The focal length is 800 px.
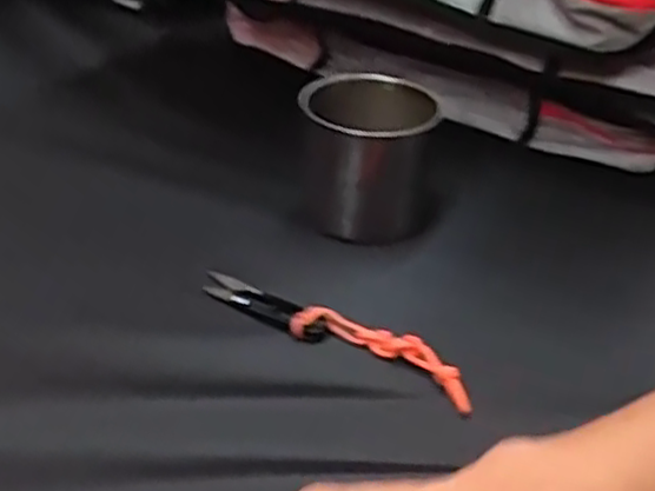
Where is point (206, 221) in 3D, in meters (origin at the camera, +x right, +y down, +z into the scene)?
(-0.087, -0.017, 0.587)

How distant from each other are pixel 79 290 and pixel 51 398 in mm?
86

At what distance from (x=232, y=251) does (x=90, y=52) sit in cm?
39.2

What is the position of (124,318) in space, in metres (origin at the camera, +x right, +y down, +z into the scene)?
(-0.126, 0.046, 0.503)

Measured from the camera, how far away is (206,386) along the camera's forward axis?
46.7 cm

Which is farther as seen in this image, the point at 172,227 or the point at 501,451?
the point at 172,227

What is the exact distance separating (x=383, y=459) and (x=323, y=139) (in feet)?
0.915

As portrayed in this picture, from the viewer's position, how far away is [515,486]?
10.29 inches

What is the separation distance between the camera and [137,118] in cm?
76.1

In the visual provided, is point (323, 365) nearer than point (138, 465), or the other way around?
point (138, 465)

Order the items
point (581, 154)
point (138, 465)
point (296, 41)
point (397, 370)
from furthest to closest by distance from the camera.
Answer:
1. point (296, 41)
2. point (581, 154)
3. point (397, 370)
4. point (138, 465)

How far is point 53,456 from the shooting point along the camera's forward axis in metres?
0.421

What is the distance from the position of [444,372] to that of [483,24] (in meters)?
0.294

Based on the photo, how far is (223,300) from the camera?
533 mm

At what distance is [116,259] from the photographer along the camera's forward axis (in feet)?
1.750

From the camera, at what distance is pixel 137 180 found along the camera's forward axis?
0.604 m

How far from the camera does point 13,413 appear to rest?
44.7cm

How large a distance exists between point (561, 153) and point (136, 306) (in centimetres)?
42.5

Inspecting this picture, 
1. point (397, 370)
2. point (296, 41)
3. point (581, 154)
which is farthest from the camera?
point (296, 41)

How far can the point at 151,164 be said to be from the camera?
0.659 metres

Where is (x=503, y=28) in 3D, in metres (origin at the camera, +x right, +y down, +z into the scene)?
(0.134, -0.164, 0.607)

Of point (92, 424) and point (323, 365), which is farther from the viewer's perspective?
point (323, 365)

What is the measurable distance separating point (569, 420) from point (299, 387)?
15.8cm
